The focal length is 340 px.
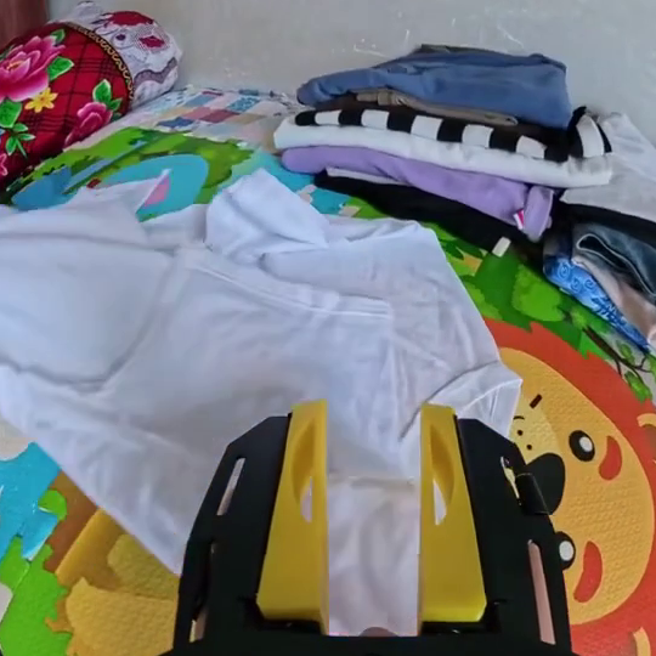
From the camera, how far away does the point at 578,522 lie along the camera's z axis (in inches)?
6.50

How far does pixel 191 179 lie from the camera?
0.421 m

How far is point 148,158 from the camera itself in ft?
1.541

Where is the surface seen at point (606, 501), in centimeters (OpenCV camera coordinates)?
(20.6, 11.8, 17.4)

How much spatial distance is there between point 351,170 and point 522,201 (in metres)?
0.191

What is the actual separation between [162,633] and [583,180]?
19.43 inches

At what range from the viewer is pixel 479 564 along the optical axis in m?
0.053

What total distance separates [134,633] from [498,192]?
0.460 meters

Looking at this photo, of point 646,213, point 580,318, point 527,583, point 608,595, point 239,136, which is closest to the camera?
point 527,583

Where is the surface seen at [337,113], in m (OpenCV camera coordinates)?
(0.004, -0.253, 0.371)

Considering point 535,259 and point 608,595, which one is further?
point 535,259

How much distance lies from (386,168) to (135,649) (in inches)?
17.92

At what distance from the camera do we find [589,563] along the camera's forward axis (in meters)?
0.145

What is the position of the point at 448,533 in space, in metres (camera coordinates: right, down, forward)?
(0.026, 0.044, 0.061)

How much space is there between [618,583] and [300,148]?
0.536 metres

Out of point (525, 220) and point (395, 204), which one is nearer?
point (525, 220)

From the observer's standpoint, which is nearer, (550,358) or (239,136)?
(550,358)

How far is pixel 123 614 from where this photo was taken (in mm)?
129

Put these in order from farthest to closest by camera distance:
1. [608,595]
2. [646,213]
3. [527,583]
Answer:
[646,213], [608,595], [527,583]

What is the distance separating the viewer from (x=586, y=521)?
0.542ft

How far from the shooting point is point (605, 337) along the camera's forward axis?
0.293 metres

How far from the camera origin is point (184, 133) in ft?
1.763

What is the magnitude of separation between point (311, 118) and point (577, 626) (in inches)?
21.23
